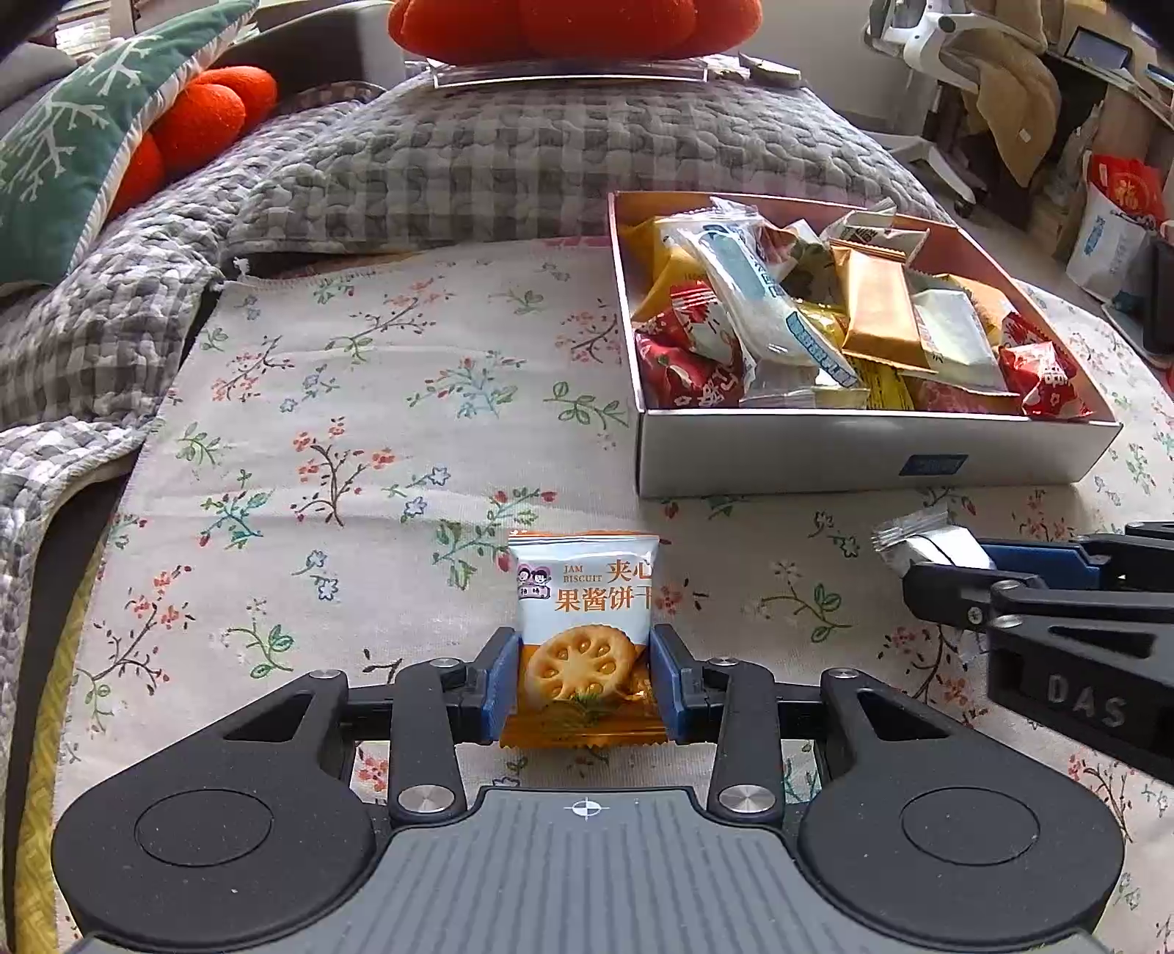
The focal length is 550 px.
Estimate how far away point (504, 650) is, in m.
0.132
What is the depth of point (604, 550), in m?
0.164
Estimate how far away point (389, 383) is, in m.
0.253
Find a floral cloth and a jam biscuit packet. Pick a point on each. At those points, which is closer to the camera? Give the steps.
Floral cloth: pixel (352, 442), depth ≈ 23.2 cm
Jam biscuit packet: pixel (585, 588), depth ≈ 16.0 cm
Compare the depths: 16.0 < 23.2
Closer to the camera: jam biscuit packet
